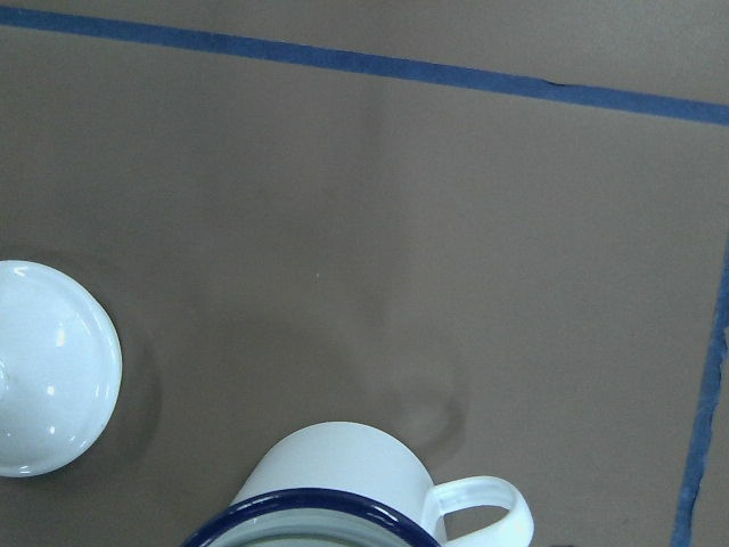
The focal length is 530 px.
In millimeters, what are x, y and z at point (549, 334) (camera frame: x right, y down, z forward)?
(88, 28, 254)

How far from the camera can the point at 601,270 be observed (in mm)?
252

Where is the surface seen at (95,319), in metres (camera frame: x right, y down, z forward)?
(-0.131, 0.021, 0.258)

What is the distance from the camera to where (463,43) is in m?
0.253

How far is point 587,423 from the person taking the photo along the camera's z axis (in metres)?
0.254

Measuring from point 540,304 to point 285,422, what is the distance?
0.137 metres

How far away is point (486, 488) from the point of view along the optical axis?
0.255 m

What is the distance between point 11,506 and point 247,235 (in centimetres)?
18.9

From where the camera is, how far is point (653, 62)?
0.248 meters

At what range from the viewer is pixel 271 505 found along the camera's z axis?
16.8 cm

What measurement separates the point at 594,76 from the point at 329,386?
19.5 centimetres

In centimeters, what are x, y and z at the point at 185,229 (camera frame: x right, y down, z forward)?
(-9.0, -2.3, 26.4)

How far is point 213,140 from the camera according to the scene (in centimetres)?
26.2

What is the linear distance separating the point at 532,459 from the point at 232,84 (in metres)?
0.234

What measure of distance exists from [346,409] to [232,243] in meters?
0.099

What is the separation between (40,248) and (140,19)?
126 mm

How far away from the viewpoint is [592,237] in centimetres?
25.1

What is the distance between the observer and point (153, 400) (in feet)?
0.877
